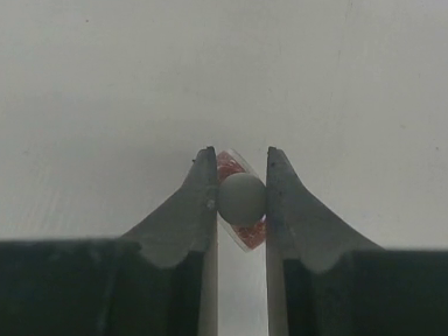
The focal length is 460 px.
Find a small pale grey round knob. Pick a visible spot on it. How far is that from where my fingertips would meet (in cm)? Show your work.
Where the fingertips would meet: at (245, 161), depth ≈ 14.9 cm
Small pale grey round knob: at (242, 197), depth ≈ 13.0 cm
Forward = object depth − fingertip depth = 13.0 − 14.9 = -1.9 cm
Right of the fingertips ≈ -0.1 cm
Down from the fingertips ≈ 0.8 cm
Straight-line distance = √(forward² + right² + down²) = √((-1.9)² + (-0.1)² + 0.8²) = 2.1 cm
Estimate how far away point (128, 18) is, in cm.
27.1
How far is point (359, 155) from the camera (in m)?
0.262
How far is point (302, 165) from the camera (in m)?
0.257
